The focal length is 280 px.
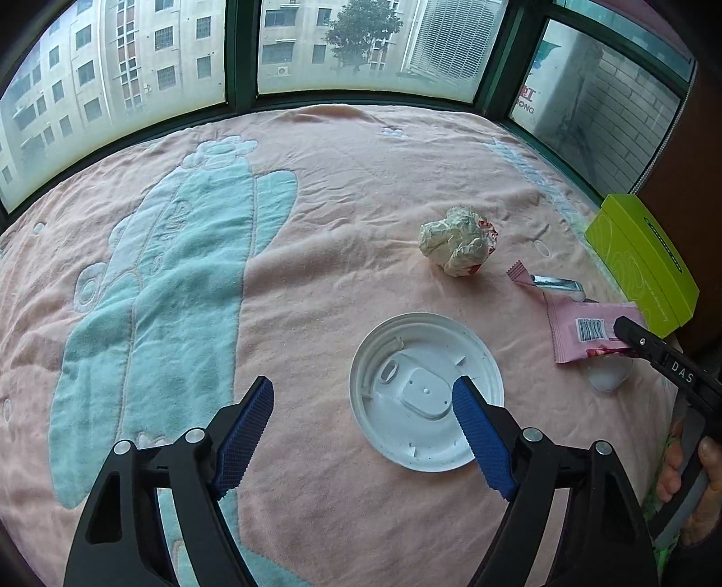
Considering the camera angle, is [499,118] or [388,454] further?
[499,118]

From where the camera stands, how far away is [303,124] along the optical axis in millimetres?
342

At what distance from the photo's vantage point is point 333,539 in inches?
4.28

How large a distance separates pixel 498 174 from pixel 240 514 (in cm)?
47.8

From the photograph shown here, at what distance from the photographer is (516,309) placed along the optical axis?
21.0cm

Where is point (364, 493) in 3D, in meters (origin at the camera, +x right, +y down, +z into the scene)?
(0.002, 0.101, 0.126)

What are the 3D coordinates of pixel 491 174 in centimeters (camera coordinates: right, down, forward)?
(19.3, -19.5, 34.1)

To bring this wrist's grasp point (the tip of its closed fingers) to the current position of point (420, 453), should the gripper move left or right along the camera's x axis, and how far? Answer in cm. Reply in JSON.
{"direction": "right", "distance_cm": 3.4}

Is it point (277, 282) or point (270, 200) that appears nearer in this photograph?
point (277, 282)

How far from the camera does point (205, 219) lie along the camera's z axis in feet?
0.703

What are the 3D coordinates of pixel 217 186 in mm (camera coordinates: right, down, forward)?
(-149, -126, 242)

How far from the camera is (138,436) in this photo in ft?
0.383

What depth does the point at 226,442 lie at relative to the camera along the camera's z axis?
0.217 ft

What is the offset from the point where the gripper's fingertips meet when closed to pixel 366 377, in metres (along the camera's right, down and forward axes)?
(0.004, 0.005, 0.024)

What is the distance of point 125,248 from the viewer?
0.186 m

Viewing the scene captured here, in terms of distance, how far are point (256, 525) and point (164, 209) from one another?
28.1cm

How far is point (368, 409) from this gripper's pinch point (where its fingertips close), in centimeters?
3.0

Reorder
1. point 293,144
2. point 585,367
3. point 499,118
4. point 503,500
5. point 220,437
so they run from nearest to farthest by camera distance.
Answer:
point 220,437 < point 503,500 < point 585,367 < point 293,144 < point 499,118

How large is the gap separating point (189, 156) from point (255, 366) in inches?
11.96

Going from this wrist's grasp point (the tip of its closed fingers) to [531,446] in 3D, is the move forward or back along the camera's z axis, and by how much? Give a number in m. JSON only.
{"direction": "back", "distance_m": 0.070}

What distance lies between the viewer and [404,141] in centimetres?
34.9

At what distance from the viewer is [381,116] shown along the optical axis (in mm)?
393

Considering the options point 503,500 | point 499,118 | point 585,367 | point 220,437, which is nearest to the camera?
point 220,437

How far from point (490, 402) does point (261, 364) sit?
142mm

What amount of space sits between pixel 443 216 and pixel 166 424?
0.938ft

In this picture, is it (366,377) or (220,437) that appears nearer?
(220,437)

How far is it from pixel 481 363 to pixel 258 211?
0.219m
